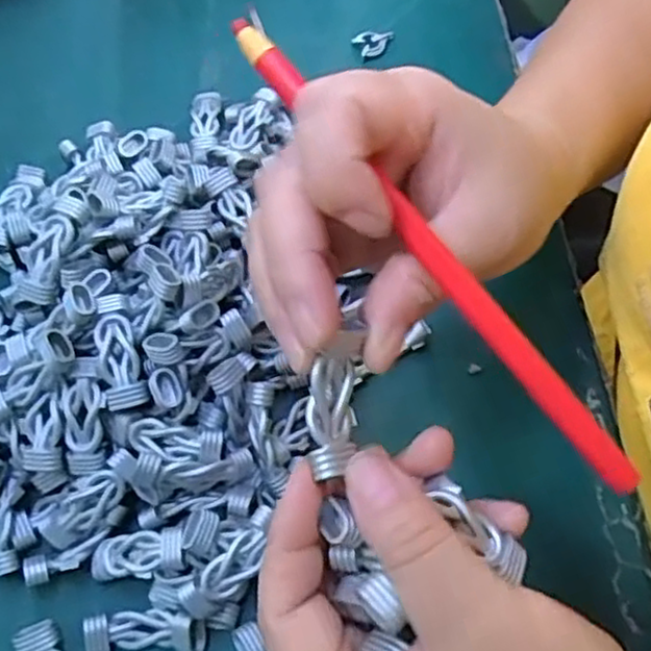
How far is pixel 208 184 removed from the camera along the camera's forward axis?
0.33 metres

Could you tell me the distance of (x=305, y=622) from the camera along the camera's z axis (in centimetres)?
19.7

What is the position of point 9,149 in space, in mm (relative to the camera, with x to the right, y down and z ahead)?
(-169, -95, 393)

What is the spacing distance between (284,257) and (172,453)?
0.409ft

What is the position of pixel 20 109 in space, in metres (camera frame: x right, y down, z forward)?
(-0.169, -0.120, 0.404)

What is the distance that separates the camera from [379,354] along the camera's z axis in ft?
0.67

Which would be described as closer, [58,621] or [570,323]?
[58,621]

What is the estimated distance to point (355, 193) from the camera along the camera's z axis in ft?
0.62

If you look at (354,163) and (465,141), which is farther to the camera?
(465,141)

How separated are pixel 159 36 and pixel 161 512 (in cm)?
28.1

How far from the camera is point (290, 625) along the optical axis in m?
0.20

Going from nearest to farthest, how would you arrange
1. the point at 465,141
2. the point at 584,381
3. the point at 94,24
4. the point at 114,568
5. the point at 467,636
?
1. the point at 467,636
2. the point at 465,141
3. the point at 114,568
4. the point at 584,381
5. the point at 94,24

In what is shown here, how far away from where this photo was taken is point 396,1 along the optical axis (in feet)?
1.39

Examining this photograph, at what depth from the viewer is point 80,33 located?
1.410 ft

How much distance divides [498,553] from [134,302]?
176 mm

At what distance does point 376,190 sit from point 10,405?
0.608ft

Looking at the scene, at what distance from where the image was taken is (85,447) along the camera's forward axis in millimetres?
292

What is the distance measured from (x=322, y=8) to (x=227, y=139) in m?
0.11

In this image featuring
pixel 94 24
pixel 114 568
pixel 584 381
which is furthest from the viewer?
pixel 94 24

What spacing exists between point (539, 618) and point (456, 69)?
30.7 centimetres

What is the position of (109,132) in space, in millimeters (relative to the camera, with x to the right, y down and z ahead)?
(-110, -99, 372)

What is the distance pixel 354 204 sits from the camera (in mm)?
190

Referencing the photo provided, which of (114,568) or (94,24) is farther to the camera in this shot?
(94,24)
